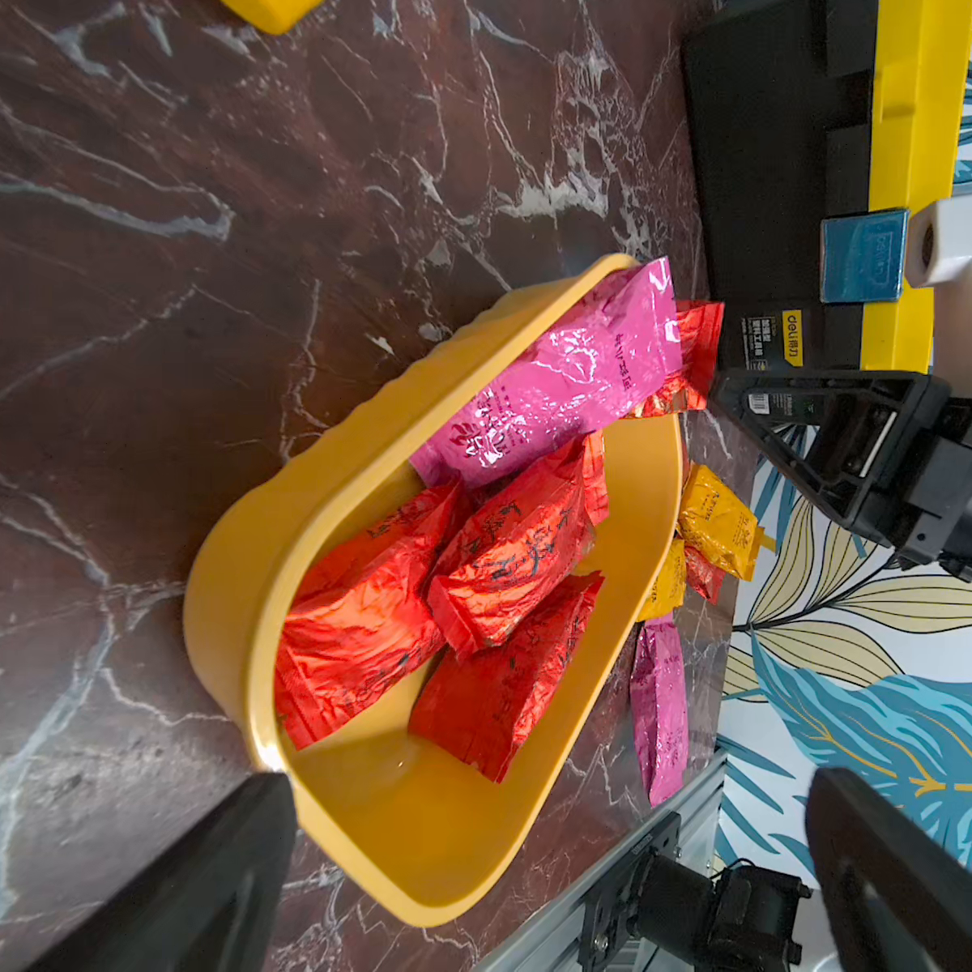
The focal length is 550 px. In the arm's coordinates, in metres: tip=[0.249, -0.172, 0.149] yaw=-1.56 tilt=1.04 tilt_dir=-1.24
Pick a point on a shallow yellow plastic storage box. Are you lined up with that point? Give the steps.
Shallow yellow plastic storage box: at (413, 821)
Where the gripper would land, going straight down: (196, 627)
Offset right in the picture ≈ 0.059 m
Offset up in the picture ≈ -0.096 m
Picture right, in the arm's axes = (cos(yaw), sin(yaw)) = (cos(-1.56), sin(-1.56)) = (0.011, -1.000)
Picture up, in the arm's axes = (-sin(yaw), cos(yaw)) = (1.000, 0.011)
Move = offset right × picture right + offset up × picture up = 0.059 × (0.011, -1.000) + (-0.096) × (1.000, 0.011) = (-0.095, -0.060) m
Target = tip + move = (0.249, -0.172) + (-0.095, -0.060) = (0.154, -0.232) m
Length of the move = √((-0.095)² + (-0.060)²) = 0.112 m
Lined up (within 0.02 m)? 0.112 ≥ 0.02, so no
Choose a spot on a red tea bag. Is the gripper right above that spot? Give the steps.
Red tea bag: at (483, 700)
Where the gripper would land, going straight down: (196, 627)
Offset right in the picture ≈ 0.095 m
Offset up in the picture ≈ -0.064 m
Picture right, in the arm's axes = (cos(yaw), sin(yaw)) = (cos(-1.56), sin(-1.56)) = (0.011, -1.000)
Picture up, in the arm's axes = (-sin(yaw), cos(yaw)) = (1.000, 0.011)
Move = offset right × picture right + offset up × picture up = 0.095 × (0.011, -1.000) + (-0.064) × (1.000, 0.011) = (-0.063, -0.096) m
Target = tip + move = (0.249, -0.172) + (-0.063, -0.096) = (0.186, -0.268) m
Length of the move = √((-0.063)² + (-0.096)²) = 0.115 m
Lined up (within 0.02 m)? 0.115 ≥ 0.02, so no
